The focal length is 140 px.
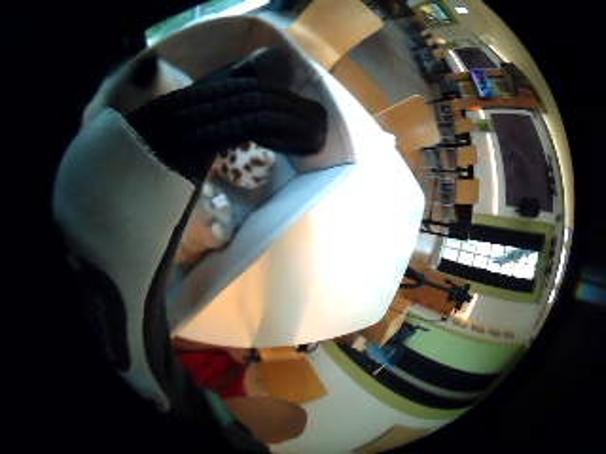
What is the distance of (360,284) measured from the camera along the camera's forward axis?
0.421 metres

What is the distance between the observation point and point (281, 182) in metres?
0.235
